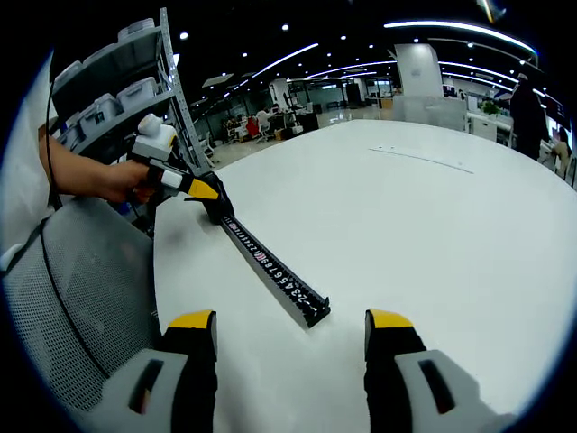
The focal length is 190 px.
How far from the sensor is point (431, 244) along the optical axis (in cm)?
17.7

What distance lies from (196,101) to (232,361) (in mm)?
6931

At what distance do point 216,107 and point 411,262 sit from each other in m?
6.838

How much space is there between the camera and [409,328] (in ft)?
0.240

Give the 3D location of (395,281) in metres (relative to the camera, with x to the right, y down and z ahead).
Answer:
(0.099, 0.055, 0.157)

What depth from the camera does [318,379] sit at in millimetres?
106

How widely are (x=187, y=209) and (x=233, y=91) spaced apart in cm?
661.4

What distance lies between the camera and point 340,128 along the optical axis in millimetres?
815

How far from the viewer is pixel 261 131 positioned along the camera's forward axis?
4903 millimetres

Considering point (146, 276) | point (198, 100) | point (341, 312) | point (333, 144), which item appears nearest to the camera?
point (341, 312)

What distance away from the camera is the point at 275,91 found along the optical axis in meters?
5.207

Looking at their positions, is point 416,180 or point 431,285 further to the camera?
point 416,180

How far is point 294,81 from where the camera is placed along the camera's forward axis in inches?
201.01

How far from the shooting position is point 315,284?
0.181 metres

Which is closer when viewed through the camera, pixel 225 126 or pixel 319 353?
pixel 319 353

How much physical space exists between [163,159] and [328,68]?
7169 millimetres

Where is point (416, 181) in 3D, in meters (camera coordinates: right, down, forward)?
(0.227, -0.077, 0.291)
